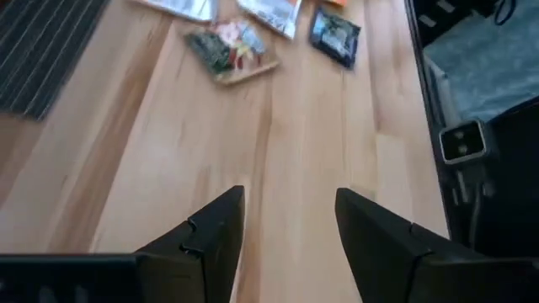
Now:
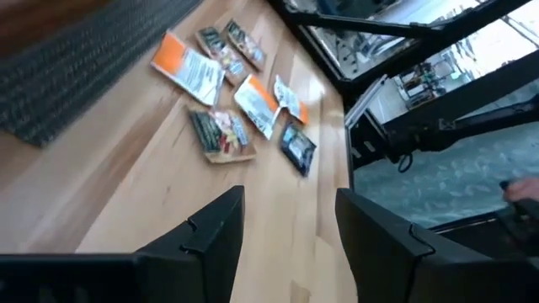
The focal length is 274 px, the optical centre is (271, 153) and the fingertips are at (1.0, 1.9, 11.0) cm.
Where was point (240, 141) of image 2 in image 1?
[255, 51]
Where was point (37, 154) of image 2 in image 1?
[41, 124]
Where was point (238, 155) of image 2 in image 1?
[256, 67]
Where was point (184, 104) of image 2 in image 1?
[178, 30]
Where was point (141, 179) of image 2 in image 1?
[151, 123]
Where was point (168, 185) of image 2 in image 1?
[181, 122]
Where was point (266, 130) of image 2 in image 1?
[287, 27]
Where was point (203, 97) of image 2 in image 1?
[197, 13]
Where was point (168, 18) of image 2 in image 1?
out of view
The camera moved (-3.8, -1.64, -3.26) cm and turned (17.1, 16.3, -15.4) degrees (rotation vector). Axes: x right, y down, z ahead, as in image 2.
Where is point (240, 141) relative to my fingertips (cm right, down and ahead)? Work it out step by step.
Match in image 1: (255, 51)
Lens distortion: small
Without the rotation = (255, 51) rotated by (-17.1, -16.3, 15.4) degrees = (194, 123)
Shift in x = 194 - 240 = -46 px
Pixels from centre = 194 - 271 = -77 px
Depth = (focal length * move right - pixels from centre * move ahead) / shift = (274 * (-3.8) - (-77) * (-3.26)) / (-46) = (-1041.2 - 251.02) / (-46) = -1292.22 / (-46) = 28.1 cm
Right of the camera = (x - centre x) * depth / focal length = (240 - 271) * 28.1 / 274 = -3.2 cm
Down from the camera = (y - centre y) * depth / focal length = (141 - 153) * 28.1 / 274 = -1.2 cm
From the fingertips = (right, down, depth) - fingertips = (-3.2, -1.2, 28.1) - (1.0, 1.9, 11.0) = (-4.2, -3.1, 17.1) cm
Between the fingers? no
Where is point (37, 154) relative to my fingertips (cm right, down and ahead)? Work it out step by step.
Match in image 1: (41, 124)
Lens distortion: small
Without the rotation = (41, 124) rotated by (-17.1, -16.3, 15.4) degrees = (-116, 117)
Shift in x = -116 - 37 = -153 px
Pixels from centre = -116 - 271 = -387 px
Depth = (focal length * move right - pixels from centre * move ahead) / shift = (274 * (-3.8) - (-387) * (-3.26)) / (-153) = (-1041.2 - 1261.62) / (-153) = -2302.82 / (-153) = 15.1 cm
Right of the camera: about -13.1 cm
Down from the camera: about 0.0 cm
From the fingertips = (right, down, depth) - fingertips = (-13.1, 0.0, 15.1) - (1.0, 1.9, 11.0) = (-14.1, -1.9, 4.1) cm
Between the fingers? no
